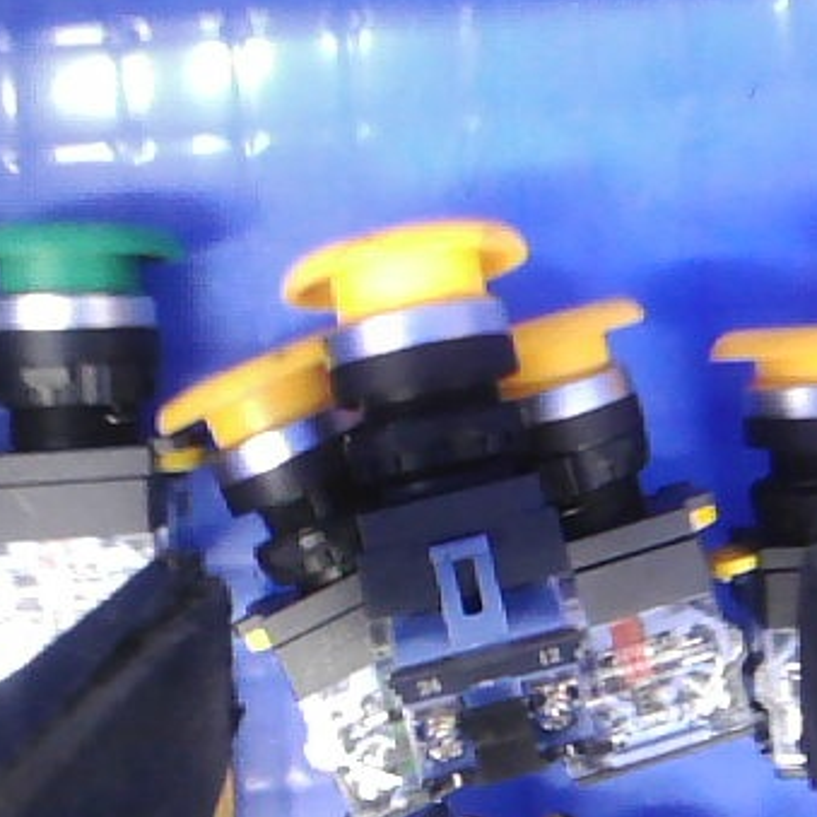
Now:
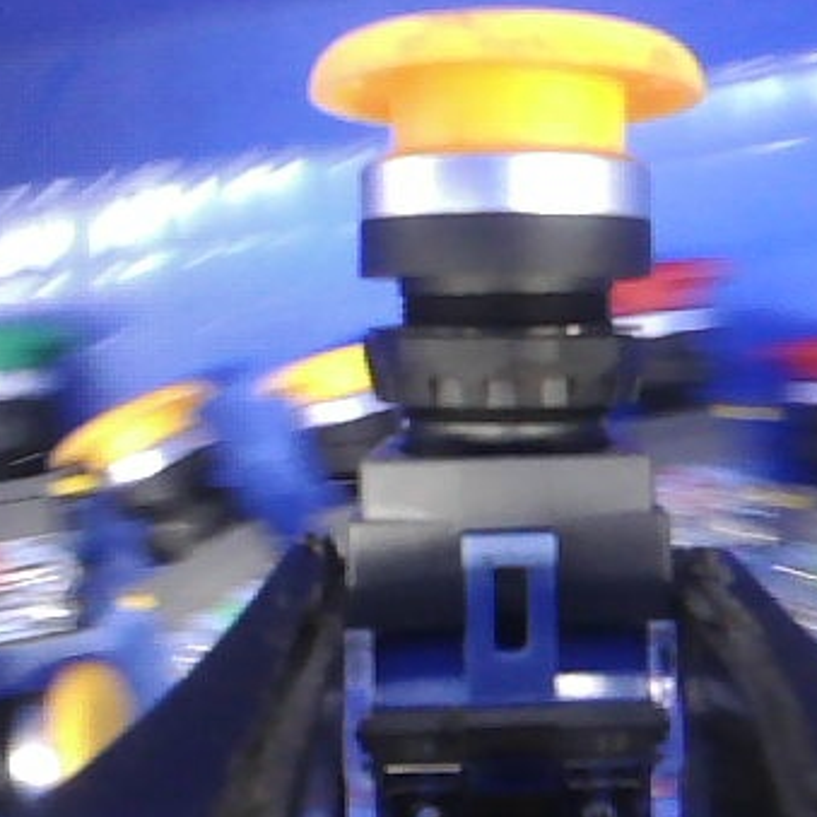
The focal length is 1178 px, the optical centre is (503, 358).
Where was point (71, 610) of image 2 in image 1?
hidden
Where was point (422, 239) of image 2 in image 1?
moved
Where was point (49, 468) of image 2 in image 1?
[137, 435]
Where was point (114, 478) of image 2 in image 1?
[229, 460]
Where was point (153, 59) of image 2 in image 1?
out of view
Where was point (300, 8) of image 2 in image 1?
out of view
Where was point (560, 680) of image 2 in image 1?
out of view
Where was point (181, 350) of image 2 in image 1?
hidden
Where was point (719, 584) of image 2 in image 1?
on the gripper
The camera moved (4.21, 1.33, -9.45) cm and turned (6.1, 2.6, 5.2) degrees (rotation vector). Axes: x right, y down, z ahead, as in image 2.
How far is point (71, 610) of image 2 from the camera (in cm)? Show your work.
Match in image 1: hidden, so can't triangulate
Depth ≈ 28.3 cm
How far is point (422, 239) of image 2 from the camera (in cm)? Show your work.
Match in image 1: it moved, so can't triangulate
Depth ≈ 10.7 cm
